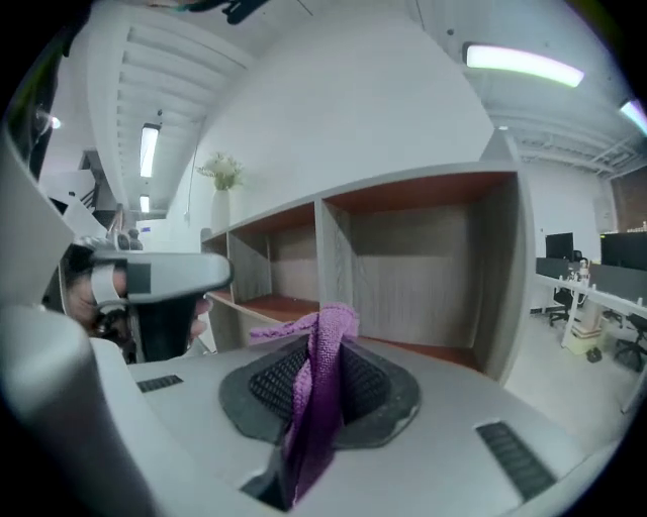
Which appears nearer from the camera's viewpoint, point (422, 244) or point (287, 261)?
point (422, 244)

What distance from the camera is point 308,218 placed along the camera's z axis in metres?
0.317

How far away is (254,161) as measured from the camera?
0.505m

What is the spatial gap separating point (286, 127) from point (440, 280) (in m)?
0.609

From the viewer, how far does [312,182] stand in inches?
14.49

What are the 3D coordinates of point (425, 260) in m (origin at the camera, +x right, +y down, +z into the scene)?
(0.184, 0.001, 0.251)

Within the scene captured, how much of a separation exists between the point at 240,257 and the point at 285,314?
0.213 meters

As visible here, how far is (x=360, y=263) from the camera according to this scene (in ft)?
1.046

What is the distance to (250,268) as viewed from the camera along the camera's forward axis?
0.425 metres

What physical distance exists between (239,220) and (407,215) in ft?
1.982

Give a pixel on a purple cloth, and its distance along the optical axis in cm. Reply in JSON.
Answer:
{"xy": [321, 376], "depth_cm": 9.2}

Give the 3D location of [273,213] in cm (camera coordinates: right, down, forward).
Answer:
(-9.3, -8.4, 26.2)

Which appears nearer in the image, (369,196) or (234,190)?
(369,196)

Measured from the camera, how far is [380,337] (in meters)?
0.306

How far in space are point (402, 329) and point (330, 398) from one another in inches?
10.07

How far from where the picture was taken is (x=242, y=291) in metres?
0.400

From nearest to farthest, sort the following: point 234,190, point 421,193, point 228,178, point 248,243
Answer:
point 421,193 < point 248,243 < point 228,178 < point 234,190

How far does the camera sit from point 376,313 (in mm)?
310
